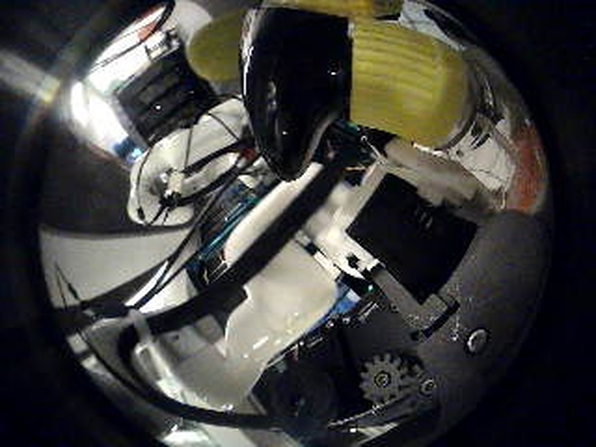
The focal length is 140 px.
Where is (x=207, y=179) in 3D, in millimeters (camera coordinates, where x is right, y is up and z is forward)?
(-345, 159, 486)

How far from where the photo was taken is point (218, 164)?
0.541 m

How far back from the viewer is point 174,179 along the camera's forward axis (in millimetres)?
204

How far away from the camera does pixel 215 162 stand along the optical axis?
520 mm

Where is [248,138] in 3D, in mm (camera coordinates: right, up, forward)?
(-115, 199, 305)

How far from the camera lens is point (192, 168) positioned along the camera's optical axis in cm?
25.2

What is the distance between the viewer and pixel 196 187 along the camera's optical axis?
0.438 meters

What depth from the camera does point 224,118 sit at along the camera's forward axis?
1.011 ft

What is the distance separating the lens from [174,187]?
20.8 cm

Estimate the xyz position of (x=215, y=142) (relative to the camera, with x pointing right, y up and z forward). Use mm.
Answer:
(-203, 196, 296)

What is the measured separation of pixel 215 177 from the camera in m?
0.533

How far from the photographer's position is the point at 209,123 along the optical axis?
0.263 metres
